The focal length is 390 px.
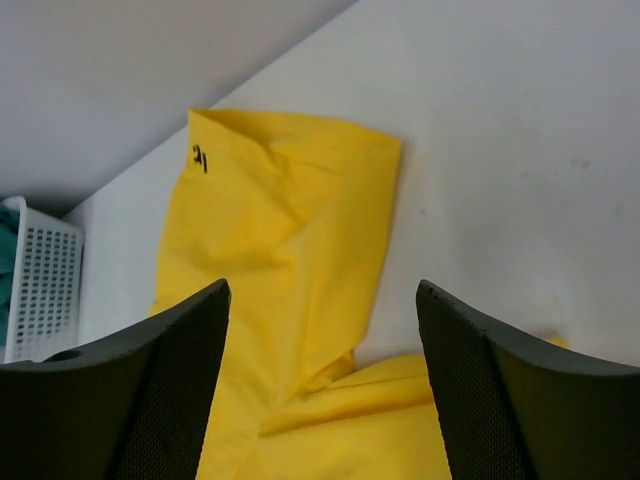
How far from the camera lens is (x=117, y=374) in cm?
6.9

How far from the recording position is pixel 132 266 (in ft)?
1.856

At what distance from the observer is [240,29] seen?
375mm

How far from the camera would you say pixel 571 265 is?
0.844ft

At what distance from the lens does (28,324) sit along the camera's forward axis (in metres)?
0.568

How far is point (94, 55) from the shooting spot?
37.6cm

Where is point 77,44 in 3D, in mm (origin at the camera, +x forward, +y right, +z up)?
(362, -234, 175)

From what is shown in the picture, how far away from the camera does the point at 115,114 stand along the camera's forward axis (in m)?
0.460

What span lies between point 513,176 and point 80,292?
669 millimetres

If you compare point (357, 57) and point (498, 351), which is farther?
point (357, 57)

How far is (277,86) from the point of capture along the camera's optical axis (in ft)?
1.415

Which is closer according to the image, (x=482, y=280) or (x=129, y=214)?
(x=482, y=280)

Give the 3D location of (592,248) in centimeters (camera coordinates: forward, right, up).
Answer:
(25.1, 17.2, -1.0)

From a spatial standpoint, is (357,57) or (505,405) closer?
(505,405)

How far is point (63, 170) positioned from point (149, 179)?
4.76 inches

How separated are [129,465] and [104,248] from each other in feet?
2.078

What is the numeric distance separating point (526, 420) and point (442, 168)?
271mm

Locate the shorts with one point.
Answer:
[280, 231]
